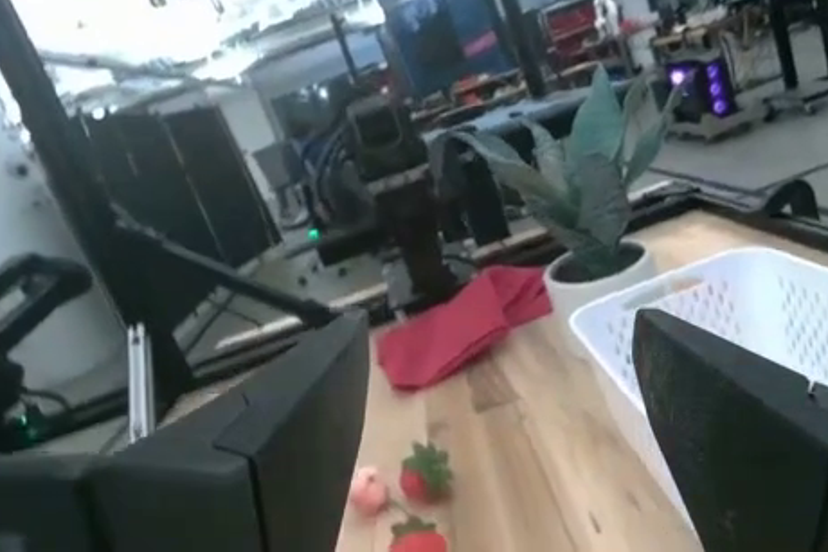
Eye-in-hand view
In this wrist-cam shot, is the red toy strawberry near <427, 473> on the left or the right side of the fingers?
Left.

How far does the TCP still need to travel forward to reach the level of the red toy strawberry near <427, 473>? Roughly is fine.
22cm.

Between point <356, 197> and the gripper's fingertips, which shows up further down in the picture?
The gripper's fingertips.

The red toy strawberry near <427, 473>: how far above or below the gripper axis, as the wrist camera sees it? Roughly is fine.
24cm down.

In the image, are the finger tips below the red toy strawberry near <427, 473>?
No.

